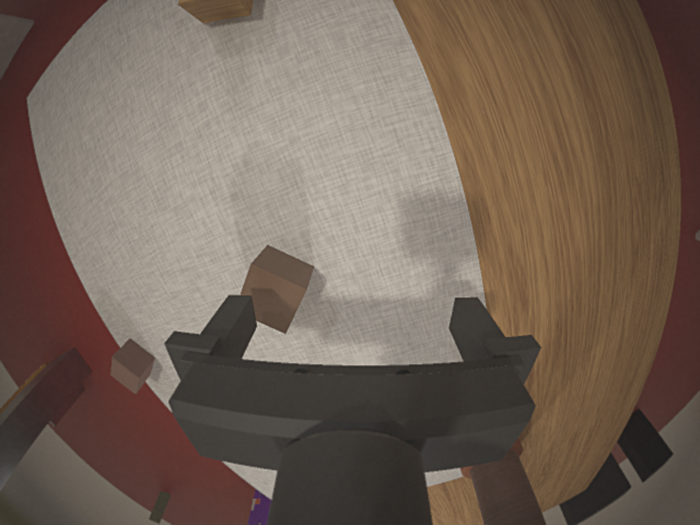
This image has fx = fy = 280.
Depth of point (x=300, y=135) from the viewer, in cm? It's about 16.5cm away.
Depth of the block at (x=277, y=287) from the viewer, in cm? It's about 16.3cm away.
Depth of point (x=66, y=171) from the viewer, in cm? It's about 16.4cm away.
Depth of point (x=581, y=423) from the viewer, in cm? It's about 29.4cm away.
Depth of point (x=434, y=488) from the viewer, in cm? It's about 33.3cm away.
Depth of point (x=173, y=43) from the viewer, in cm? It's about 13.5cm away.
